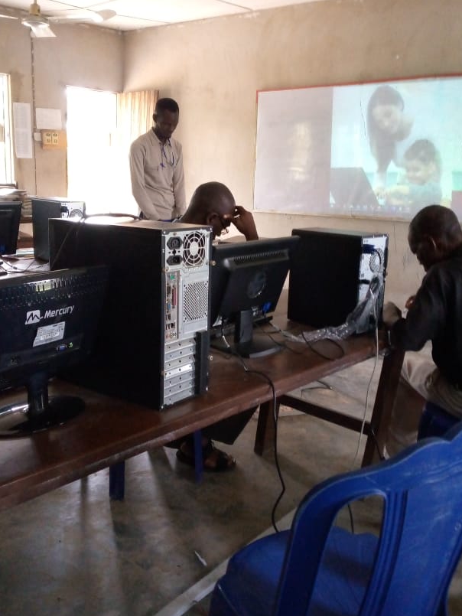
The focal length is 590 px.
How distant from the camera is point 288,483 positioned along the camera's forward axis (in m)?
2.55

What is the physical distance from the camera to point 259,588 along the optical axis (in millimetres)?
1250

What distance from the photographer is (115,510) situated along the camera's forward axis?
231 centimetres

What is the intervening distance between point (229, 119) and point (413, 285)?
231 cm

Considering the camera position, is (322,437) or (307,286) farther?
(322,437)

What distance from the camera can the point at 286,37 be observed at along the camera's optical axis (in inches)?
194

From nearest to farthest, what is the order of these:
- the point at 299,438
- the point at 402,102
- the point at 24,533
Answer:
the point at 24,533 < the point at 299,438 < the point at 402,102

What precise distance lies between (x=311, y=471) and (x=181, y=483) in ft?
1.92

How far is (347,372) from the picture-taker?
3.96m

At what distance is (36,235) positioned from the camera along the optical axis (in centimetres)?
348

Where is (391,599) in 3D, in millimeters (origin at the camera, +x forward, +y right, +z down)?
(1014, 269, 488)

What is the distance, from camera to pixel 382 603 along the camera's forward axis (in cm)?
100

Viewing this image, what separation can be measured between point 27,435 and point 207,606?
3.02 ft

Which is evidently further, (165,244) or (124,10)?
(124,10)

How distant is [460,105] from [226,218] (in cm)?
265

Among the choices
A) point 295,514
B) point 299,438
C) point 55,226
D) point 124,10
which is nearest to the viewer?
point 295,514

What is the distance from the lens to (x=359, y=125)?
4.58 m

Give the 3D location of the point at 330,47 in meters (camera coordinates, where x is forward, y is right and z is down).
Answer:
(4.67, 0.80, -2.08)

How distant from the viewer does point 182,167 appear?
15.4ft

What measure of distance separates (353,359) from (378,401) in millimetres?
604

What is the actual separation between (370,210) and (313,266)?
8.39 feet

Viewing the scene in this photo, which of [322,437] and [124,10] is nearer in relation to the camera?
[322,437]

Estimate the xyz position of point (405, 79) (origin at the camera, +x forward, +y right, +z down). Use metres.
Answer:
(4.31, 1.28, -1.68)
